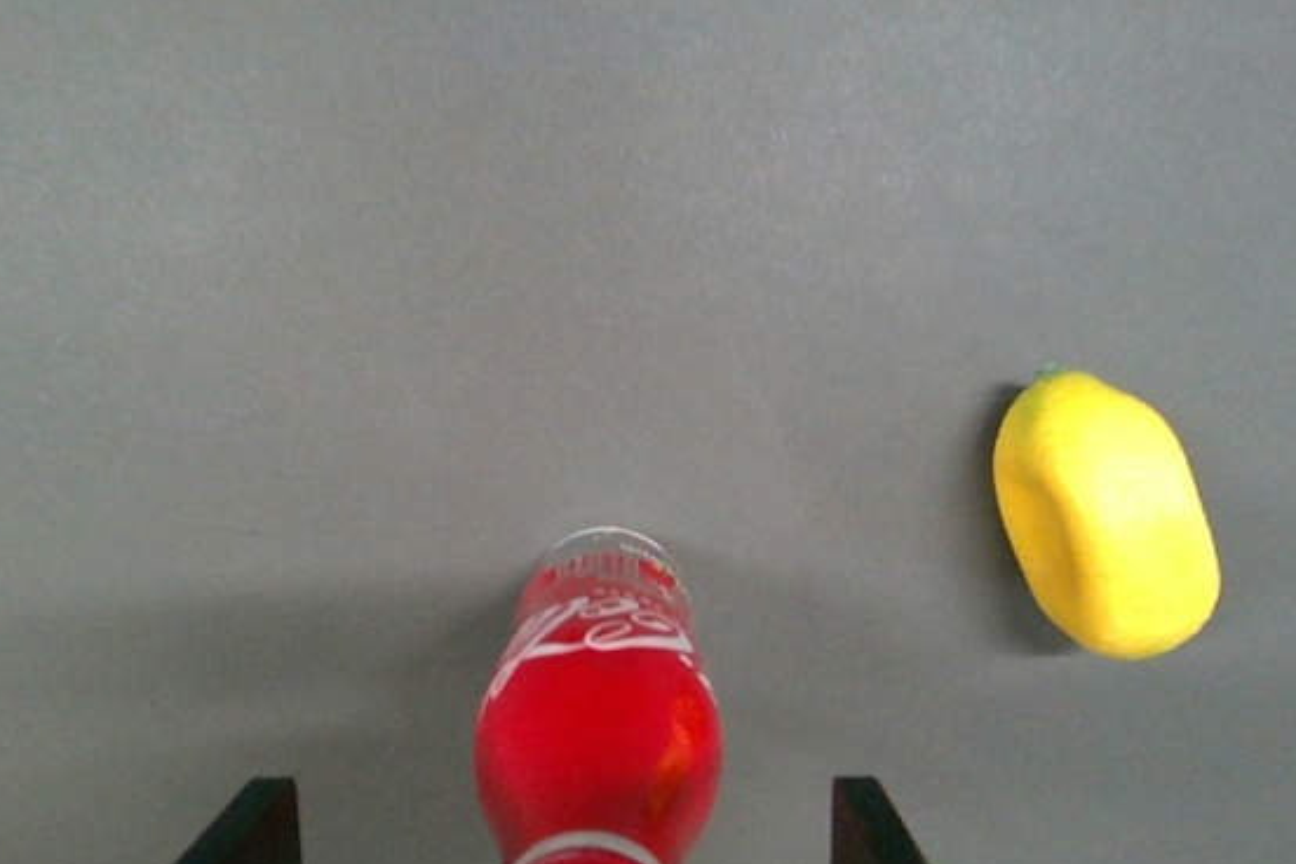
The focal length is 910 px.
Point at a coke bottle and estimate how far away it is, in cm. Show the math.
Location: (597, 729)
Edge pixels: (480, 787), (717, 787)
Apparent size = 717 - 480 = 237 px
Physical size ≈ 4.2 cm
Depth = focal length × physical size / apparent size = 910 × 4.2 / 237 = 16.1 cm
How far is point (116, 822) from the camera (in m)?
0.306
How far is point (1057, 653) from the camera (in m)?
0.299
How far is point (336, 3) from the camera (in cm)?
26.7
